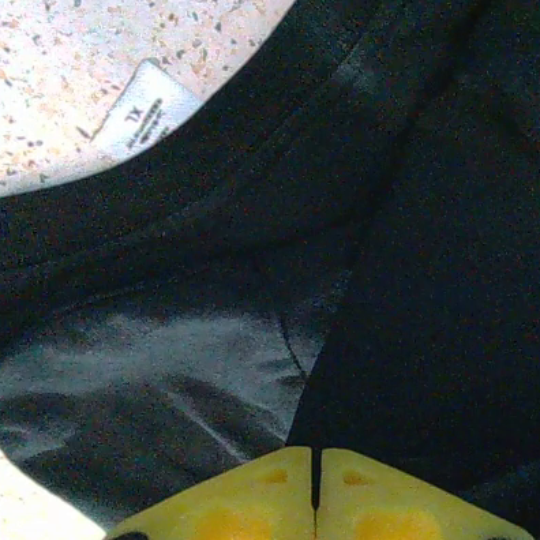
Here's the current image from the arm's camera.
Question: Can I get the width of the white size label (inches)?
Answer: 0.7

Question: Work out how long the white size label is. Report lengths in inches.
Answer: 1.2

